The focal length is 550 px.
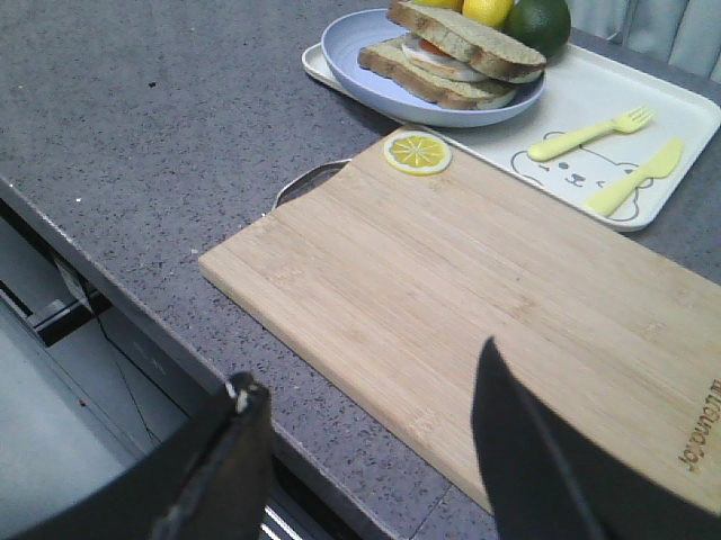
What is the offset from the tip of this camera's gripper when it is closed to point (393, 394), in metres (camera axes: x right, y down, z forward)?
(0.018, 0.047, 0.201)

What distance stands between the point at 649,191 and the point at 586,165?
5.6 centimetres

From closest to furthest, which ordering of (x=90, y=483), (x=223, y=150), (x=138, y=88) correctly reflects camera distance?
1. (x=223, y=150)
2. (x=138, y=88)
3. (x=90, y=483)

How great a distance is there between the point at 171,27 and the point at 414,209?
1.293ft

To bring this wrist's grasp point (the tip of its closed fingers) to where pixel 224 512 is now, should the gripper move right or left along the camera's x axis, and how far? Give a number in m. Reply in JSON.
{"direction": "left", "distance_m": 0.024}

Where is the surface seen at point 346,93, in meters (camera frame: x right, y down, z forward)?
(-0.011, -0.163, 0.554)

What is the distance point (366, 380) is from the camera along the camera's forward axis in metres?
0.322

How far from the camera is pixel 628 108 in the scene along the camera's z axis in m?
0.575

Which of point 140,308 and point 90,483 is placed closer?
point 140,308

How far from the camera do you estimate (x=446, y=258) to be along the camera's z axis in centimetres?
39.4

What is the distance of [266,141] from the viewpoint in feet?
1.640

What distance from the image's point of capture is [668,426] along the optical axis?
0.315 meters

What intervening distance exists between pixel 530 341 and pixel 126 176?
1.099ft

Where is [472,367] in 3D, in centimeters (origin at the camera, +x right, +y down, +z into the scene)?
(6.9, 6.6, 33.3)

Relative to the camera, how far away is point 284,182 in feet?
1.514

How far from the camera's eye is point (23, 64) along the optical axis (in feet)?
1.818

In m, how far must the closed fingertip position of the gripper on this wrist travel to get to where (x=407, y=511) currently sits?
0.202

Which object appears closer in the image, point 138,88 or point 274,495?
point 274,495

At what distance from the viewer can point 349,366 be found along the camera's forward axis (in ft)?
1.077

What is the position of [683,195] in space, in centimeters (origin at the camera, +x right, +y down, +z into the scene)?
(28.6, -5.4, 49.1)

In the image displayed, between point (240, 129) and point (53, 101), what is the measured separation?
175mm

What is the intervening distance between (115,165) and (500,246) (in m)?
0.316

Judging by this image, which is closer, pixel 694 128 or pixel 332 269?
pixel 332 269

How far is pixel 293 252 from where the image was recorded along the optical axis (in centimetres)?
38.6

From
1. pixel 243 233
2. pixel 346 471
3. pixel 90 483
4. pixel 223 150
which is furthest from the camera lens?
pixel 90 483

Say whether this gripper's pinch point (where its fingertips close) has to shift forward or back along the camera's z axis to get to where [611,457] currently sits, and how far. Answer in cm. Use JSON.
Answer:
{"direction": "back", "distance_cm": 3.8}

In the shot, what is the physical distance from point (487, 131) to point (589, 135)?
0.093m
